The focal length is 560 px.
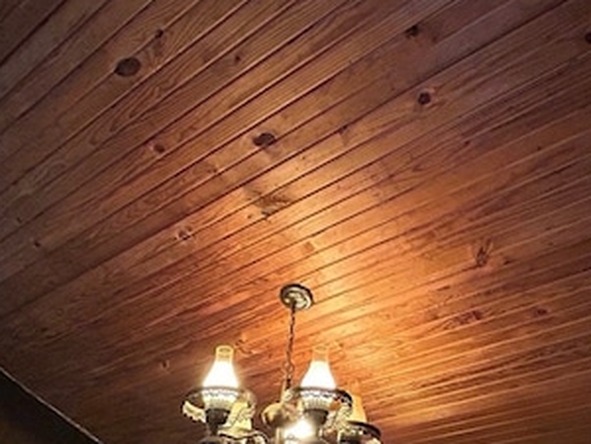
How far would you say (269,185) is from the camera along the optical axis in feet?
6.14

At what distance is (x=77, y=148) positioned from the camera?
2.03 meters

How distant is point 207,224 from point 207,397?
0.72 m

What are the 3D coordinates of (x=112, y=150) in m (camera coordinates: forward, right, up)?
(1.98, -0.58, 0.22)

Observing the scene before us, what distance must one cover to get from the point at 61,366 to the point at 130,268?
109cm

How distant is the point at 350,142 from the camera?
1.68 m

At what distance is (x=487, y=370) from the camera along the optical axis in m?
2.11

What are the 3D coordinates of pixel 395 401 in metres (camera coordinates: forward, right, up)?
(2.38, 0.45, -0.81)

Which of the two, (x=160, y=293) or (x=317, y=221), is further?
(x=160, y=293)

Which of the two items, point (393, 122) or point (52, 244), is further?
point (52, 244)

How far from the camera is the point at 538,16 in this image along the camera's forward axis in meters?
1.35

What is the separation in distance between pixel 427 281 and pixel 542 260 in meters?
0.40

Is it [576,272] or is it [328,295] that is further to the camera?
[328,295]

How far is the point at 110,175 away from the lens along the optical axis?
2061mm

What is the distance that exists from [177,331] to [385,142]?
1367 millimetres

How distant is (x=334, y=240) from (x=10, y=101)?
1123 mm

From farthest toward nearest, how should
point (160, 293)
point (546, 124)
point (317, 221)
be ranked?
point (160, 293), point (317, 221), point (546, 124)

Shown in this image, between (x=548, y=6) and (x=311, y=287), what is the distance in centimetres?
121

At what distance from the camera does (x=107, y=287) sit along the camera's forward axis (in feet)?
8.17

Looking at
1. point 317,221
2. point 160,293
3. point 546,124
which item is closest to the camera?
point 546,124

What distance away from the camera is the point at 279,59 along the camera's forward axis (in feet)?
5.20

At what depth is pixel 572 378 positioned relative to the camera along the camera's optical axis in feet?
6.57

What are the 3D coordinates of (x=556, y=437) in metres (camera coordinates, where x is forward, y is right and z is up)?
(2.24, 1.15, -0.95)
